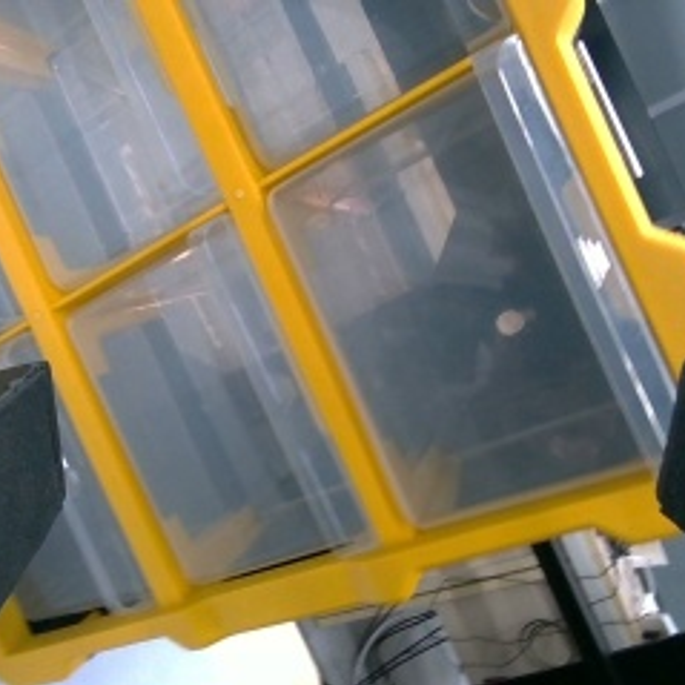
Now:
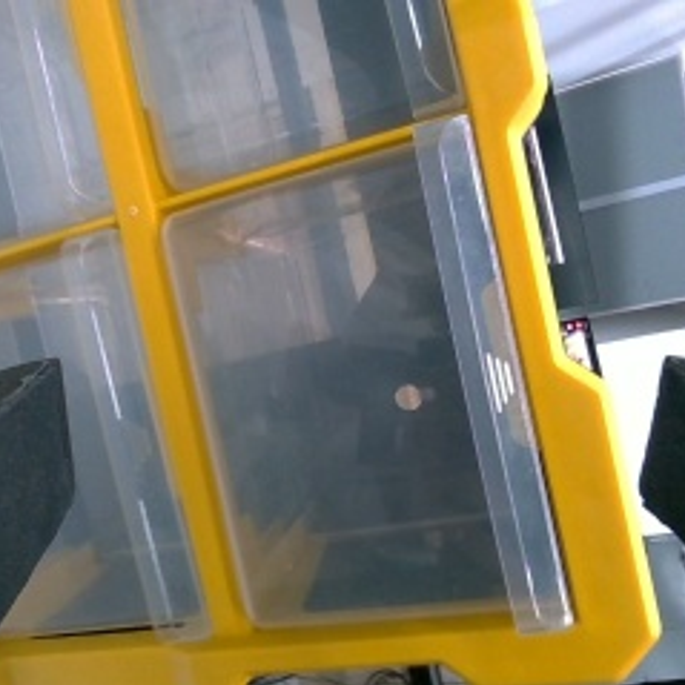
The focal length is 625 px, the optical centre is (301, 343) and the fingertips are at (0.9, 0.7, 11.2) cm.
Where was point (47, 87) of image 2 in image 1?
[145, 103]
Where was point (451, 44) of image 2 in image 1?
out of view
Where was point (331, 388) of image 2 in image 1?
[440, 325]
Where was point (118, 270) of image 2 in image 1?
[239, 249]
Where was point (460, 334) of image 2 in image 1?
[549, 226]
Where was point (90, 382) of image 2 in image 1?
[241, 359]
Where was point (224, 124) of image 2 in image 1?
[287, 107]
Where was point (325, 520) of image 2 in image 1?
[455, 442]
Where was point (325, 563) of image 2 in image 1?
[464, 474]
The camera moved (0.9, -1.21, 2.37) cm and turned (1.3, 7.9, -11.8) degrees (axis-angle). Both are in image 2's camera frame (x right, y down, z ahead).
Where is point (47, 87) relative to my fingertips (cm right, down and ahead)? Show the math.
Same point in image 1: (145, 103)
Lens distortion: small
Corrected for the turn = (145, 103) rotated by (-1.3, -7.9, 11.8) degrees = (106, 73)
Disparity in x = 106 − 47 = 59 px
Pixels from centre = 106 − 301 = -195 px
Depth = (focal length × move right − pixels from centre × move ahead) ÷ disparity = (625 × 0.9 − (-195) × 2.37) ÷ 59 = (562.5 − (-462.15)) ÷ 59 = 1024.65 ÷ 59 = 17.4 cm
Right of the camera = (x − centre x) × depth ÷ focal length = (47 − 301) × 17.4 ÷ 625 = -7.1 cm
Down from the camera = (y − centre y) × depth ÷ focal length = (87 − 343) × 17.4 ÷ 625 = -7.1 cm
Offset = (right, down, depth) − fingertips = (-7.1, -7.1, 17.4) − (0.9, 0.7, 11.2) = (-8.0, -7.8, 6.2) cm
Would the fingertips close on that exact spot? no
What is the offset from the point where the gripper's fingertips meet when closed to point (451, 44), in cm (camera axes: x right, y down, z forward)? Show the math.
Same point in image 1: out of view, so can't triangulate
Estimated depth ≈ 14.0 cm
Right of the camera = (x − centre x) × depth ÷ focal length = (451 − 301) × 14.0 ÷ 625 = 3.4 cm
Down from the camera = (y − centre y) × depth ÷ focal length = (44 − 343) × 14.0 ÷ 625 = -6.7 cm
Offset = (right, down, depth) − fingertips = (3.4, -6.7, 14.0) − (0.9, 0.7, 11.2) = (2.5, -7.4, 2.8) cm
Would the fingertips close on that exact spot? no
